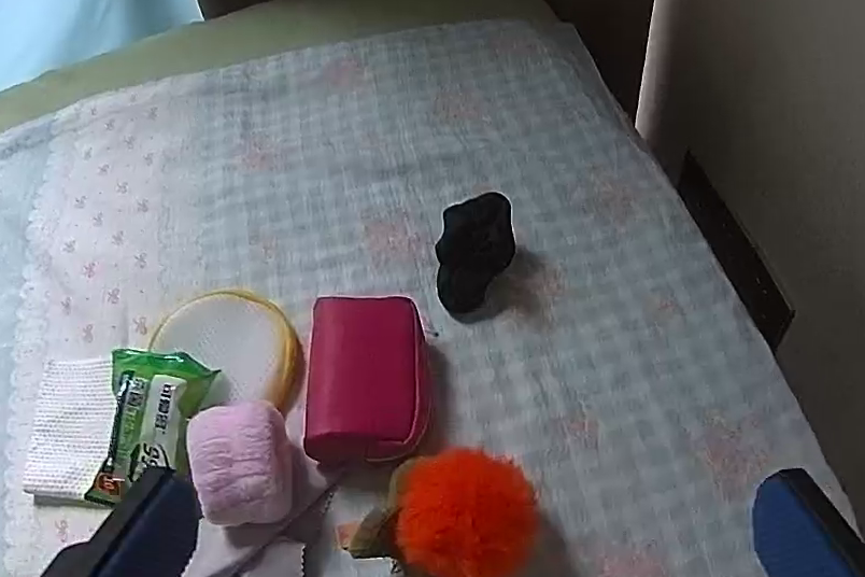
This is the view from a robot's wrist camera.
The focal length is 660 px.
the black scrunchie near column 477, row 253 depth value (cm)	42.7
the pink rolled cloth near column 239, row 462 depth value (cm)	33.6
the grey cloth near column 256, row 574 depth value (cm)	33.9
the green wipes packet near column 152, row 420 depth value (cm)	36.1
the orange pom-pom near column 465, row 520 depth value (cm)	30.4
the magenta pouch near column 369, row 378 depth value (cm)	37.6
